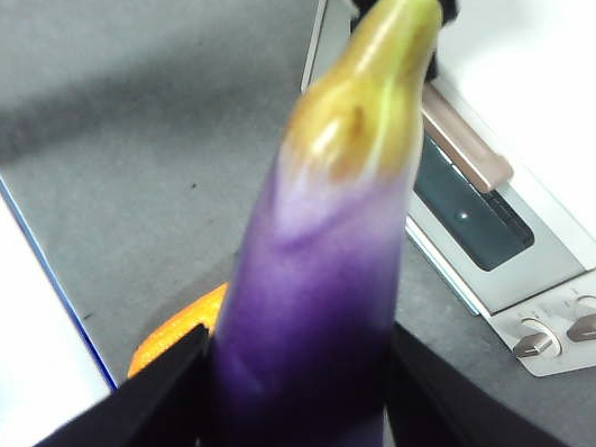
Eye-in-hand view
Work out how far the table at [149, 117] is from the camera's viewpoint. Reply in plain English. 53.8 cm.
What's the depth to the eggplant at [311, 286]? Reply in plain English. I'd estimate 8.8 cm.
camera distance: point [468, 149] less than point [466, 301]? yep
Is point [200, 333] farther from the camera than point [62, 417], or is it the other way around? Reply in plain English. Point [62, 417] is farther.
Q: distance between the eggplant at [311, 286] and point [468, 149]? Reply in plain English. 29.1 cm
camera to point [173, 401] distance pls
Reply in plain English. 9.2 cm or so.
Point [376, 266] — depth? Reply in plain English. 9.3 cm or so.
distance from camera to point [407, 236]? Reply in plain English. I'd estimate 52.6 cm.
